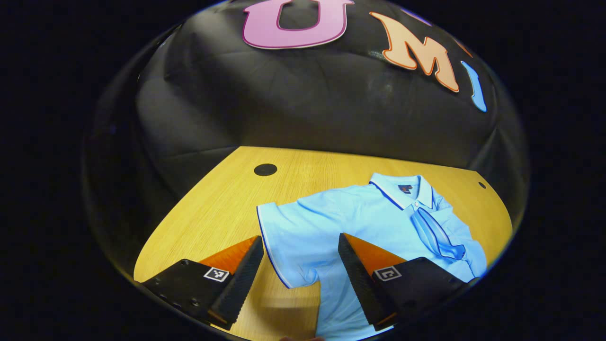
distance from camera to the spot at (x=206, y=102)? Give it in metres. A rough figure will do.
Approx. 0.32 metres.

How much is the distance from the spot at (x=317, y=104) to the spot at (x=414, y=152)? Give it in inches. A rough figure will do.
Approx. 13 inches.

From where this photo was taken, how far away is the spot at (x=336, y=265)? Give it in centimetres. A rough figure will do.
Approx. 14 centimetres.

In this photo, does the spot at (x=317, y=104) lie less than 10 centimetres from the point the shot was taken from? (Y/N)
N.

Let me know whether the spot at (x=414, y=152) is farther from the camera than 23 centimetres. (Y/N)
Y.

